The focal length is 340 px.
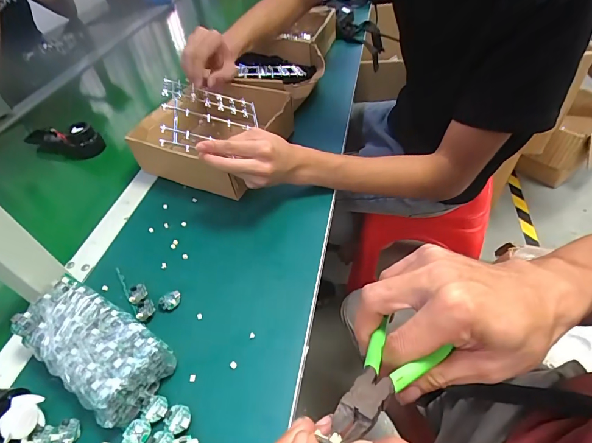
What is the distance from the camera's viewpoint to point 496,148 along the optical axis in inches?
19.32

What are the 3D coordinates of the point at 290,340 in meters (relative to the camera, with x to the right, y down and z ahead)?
(-0.006, 0.133, 0.382)

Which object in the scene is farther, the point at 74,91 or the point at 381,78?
the point at 74,91

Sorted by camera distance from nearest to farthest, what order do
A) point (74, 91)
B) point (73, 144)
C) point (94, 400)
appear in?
1. point (94, 400)
2. point (73, 144)
3. point (74, 91)

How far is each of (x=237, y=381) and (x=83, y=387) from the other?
141mm

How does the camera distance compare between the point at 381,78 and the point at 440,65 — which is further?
the point at 381,78

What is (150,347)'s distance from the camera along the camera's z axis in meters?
0.337

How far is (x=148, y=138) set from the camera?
1.891 feet

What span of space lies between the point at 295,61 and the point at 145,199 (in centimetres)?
46.5

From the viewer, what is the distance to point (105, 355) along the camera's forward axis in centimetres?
33.2

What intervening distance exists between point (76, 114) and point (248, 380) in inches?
52.27

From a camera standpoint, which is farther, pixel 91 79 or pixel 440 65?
pixel 91 79

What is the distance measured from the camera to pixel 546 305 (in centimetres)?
21.9

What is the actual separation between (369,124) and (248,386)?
26.51 inches

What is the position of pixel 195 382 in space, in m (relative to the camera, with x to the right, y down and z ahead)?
(-0.103, 0.164, 0.350)

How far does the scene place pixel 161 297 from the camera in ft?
1.347

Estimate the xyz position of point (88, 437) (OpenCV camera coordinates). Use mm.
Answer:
(-196, 204, 324)

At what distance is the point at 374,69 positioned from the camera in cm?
94.9

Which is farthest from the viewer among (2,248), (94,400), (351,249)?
(351,249)

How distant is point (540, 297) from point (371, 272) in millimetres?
854

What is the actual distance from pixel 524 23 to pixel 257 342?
18.47 inches

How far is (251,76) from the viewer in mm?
634

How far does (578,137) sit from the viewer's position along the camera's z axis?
1.226 metres
